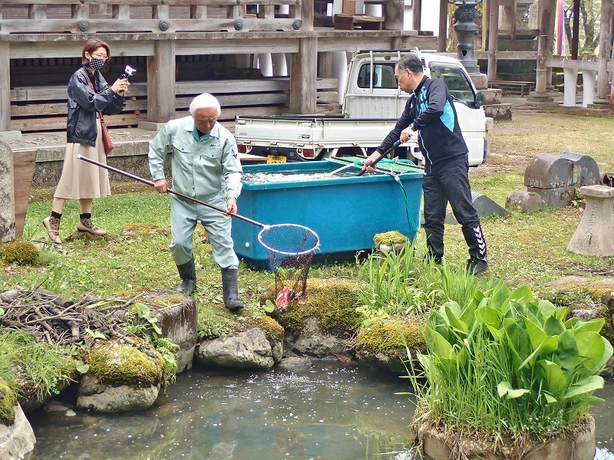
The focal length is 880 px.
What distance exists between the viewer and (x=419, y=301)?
6629mm

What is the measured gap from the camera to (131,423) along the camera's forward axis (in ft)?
17.7

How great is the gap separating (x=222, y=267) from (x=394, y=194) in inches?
84.1

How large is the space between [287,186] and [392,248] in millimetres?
1043

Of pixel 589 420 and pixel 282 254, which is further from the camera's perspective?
pixel 282 254

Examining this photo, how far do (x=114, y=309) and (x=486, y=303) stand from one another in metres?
2.55

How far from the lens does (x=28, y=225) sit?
9.45m

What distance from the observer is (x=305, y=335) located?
672 cm

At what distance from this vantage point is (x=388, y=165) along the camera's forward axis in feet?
28.1

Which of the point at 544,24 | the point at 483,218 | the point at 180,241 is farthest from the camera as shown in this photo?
the point at 544,24

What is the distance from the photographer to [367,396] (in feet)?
19.7

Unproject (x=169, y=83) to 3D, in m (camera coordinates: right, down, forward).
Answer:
(-2.18, -2.33, 13.88)

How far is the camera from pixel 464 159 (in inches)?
291

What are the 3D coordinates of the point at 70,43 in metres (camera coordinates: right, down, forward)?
(-3.46, -2.74, 12.84)

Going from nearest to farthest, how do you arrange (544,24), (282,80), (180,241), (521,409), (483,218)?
(521,409) → (180,241) → (483,218) → (282,80) → (544,24)

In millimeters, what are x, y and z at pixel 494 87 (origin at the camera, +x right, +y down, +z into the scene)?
(5891, -4494, 27500)

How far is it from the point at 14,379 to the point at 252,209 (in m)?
2.86

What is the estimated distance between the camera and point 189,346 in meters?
6.21

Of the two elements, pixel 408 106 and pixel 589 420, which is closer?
pixel 589 420

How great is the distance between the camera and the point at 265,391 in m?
6.01

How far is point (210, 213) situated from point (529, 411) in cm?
280

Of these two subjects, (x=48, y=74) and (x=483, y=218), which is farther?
(x=48, y=74)

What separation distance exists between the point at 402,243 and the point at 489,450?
3002 mm
